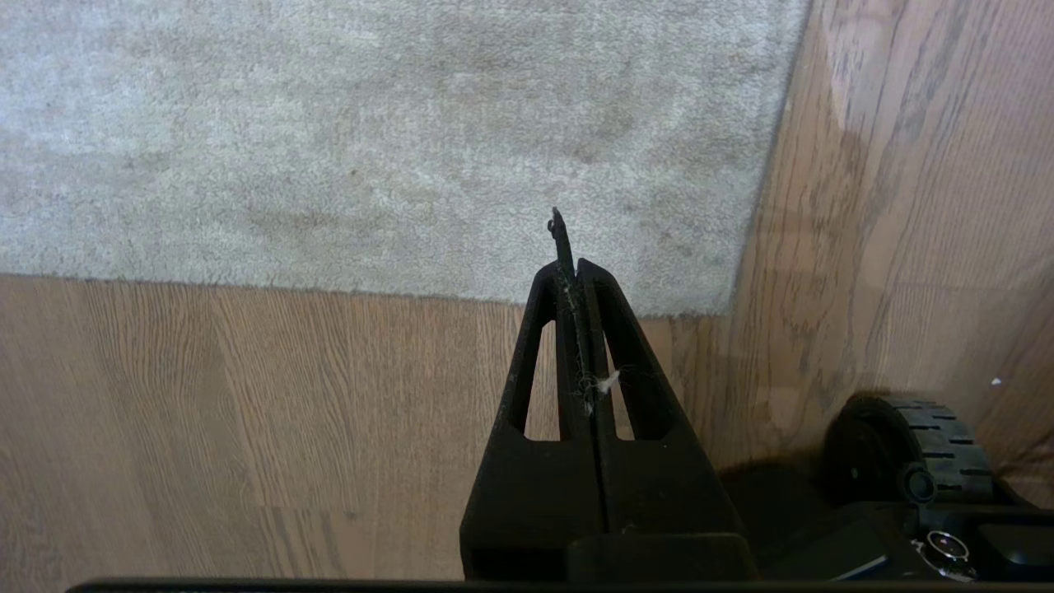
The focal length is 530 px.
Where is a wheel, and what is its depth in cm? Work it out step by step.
Location: (894, 431)
Opposite edges: (823, 449), (979, 447)
Apparent span = sqrt((979 - 823)**2 + (449 - 447)**2) = 156 px
Real span ~ 13.7 cm
Depth = focal length * real span / apparent span = 530 * 13.7 / 156 = 46.5 cm
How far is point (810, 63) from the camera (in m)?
0.406
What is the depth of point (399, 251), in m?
0.470
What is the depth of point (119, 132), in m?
0.435
